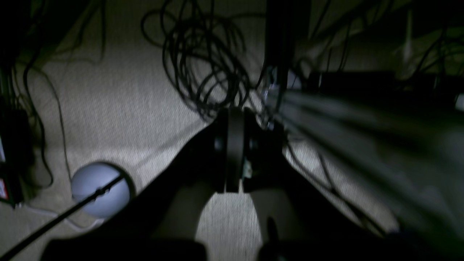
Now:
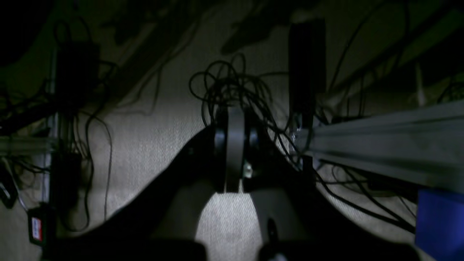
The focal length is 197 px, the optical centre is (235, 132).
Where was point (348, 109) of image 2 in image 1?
[328, 62]
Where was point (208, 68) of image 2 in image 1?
[165, 5]
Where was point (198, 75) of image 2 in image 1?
[152, 14]
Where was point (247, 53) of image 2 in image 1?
out of view
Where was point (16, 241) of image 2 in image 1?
out of view
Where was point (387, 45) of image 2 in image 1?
out of view
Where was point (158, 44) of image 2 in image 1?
out of view
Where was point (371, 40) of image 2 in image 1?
out of view
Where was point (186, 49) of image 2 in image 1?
out of view
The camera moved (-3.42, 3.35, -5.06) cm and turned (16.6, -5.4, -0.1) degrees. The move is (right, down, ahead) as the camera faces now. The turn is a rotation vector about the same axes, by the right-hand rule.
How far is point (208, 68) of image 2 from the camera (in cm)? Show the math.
Match in image 1: (165, 5)
Lens distortion: small
Without the rotation = (165, 5) rotated by (-16.6, 5.4, 0.1) degrees = (193, 77)
Disparity in x = 193 − 208 = -15 px
Pixels from centre = 193 − 235 = -42 px
Depth = (focal length × move right − pixels from centre × move ahead) ÷ disparity = (197 × (-3.42) − (-42) × (-5.06)) ÷ (-15) = (-673.74 − 212.52) ÷ (-15) = -886.26 ÷ (-15) = 59.1 cm
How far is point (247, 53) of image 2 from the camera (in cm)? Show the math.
Match in image 1: out of view, so can't triangulate
Estimated depth ≈ 56.8 cm
